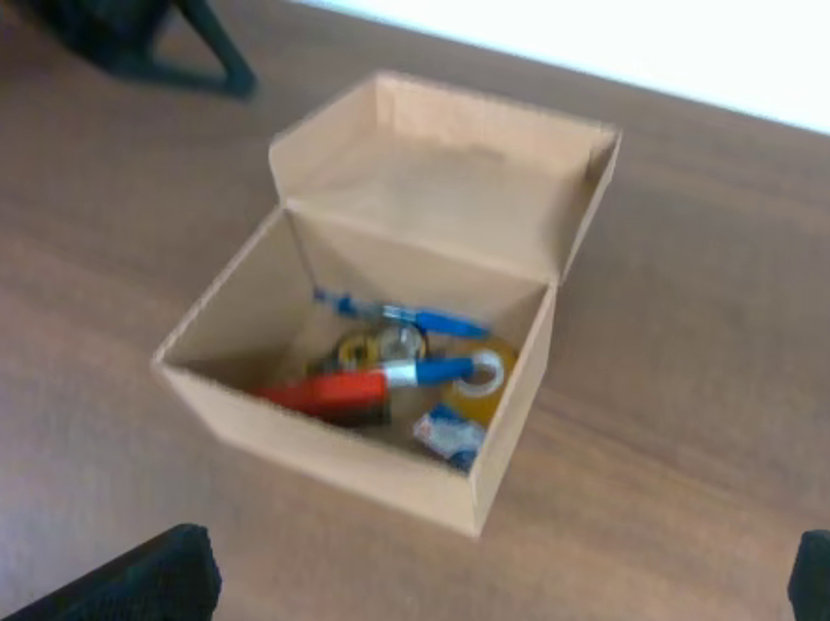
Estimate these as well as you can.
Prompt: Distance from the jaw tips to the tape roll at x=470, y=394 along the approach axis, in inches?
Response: 11.4 in

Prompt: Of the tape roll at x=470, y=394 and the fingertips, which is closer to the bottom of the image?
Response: The fingertips

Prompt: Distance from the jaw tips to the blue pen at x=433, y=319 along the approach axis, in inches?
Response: 12.9 in

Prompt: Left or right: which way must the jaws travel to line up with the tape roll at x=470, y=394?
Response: Left

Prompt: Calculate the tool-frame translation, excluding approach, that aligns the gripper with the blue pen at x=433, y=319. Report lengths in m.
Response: Left 0.054 m; down 0.101 m

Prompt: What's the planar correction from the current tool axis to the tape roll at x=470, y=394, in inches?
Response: Left 1.0 in; down 5.5 in

